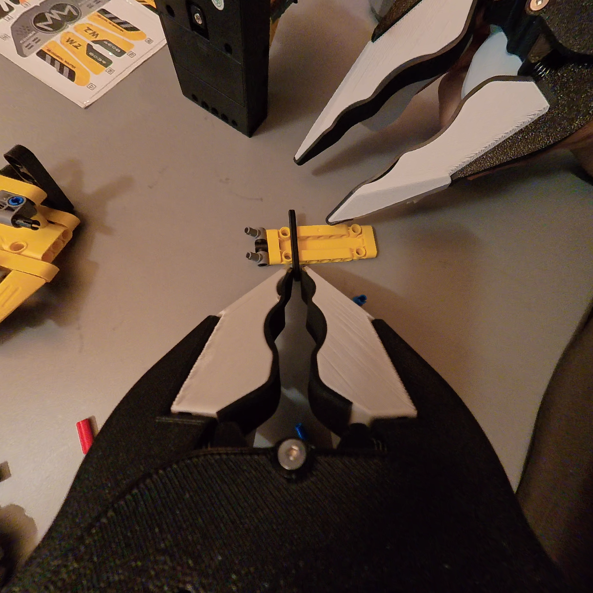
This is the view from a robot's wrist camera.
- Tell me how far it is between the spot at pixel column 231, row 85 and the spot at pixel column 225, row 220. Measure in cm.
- Roughly 7.8 centimetres
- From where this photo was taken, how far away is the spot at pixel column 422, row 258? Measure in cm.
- Roughly 18.1 centimetres
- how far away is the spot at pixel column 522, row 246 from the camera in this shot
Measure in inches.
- Roughly 7.8 inches
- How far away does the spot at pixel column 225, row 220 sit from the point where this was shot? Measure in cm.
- Roughly 16.4 centimetres
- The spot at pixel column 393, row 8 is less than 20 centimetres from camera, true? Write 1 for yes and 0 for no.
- 1
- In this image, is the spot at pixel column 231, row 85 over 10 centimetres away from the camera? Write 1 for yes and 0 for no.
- 1
